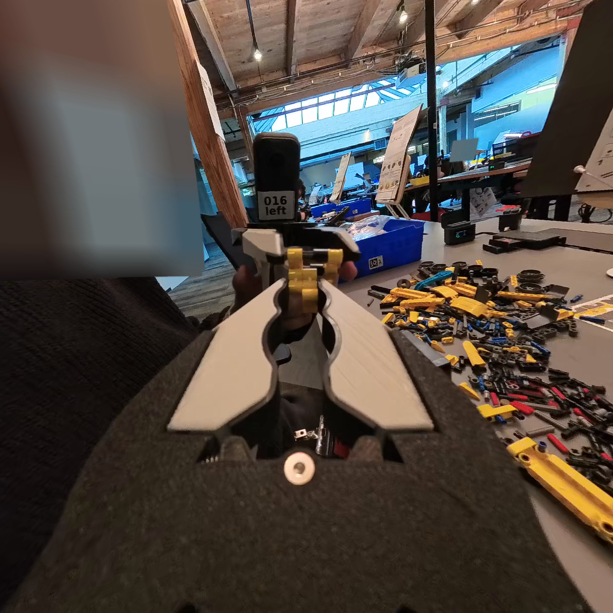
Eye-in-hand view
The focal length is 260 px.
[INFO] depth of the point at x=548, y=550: 1.8 in
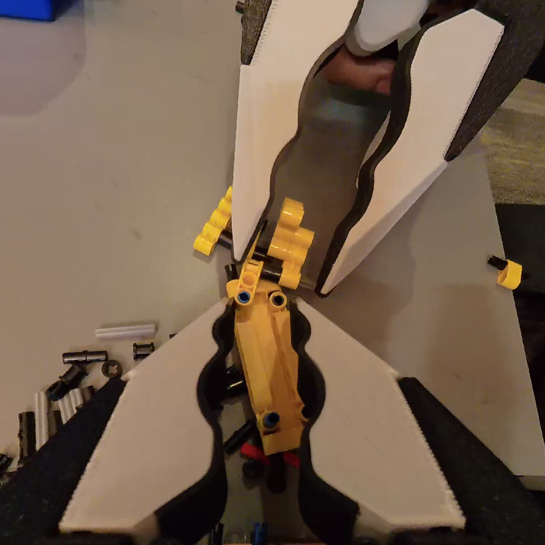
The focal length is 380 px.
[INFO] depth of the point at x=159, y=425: 3.0 in
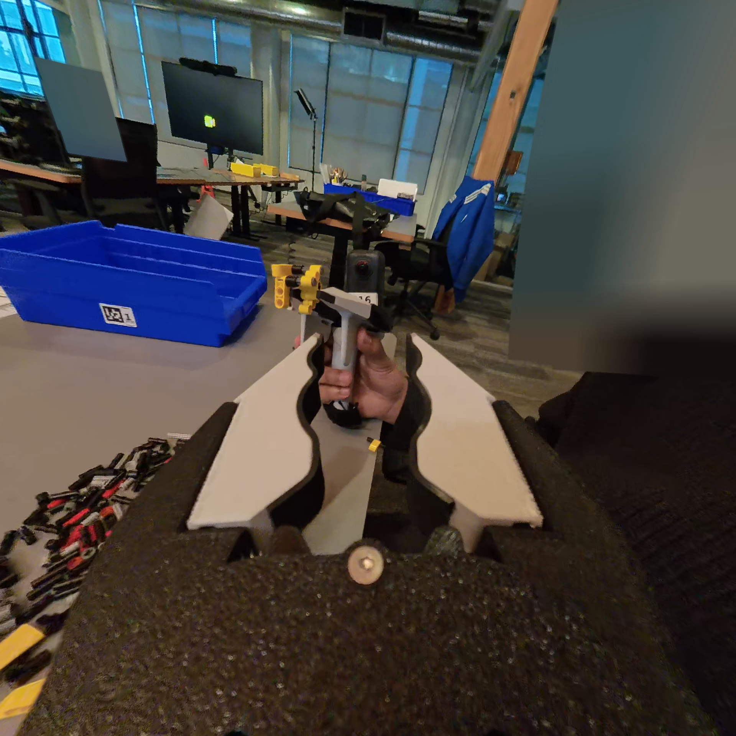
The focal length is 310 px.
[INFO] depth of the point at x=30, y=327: 16.3 in
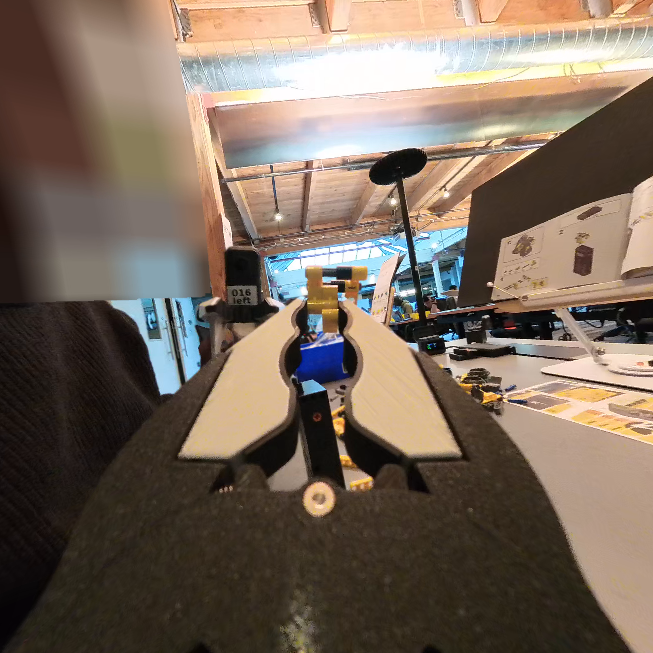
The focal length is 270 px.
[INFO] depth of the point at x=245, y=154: 96.5 in
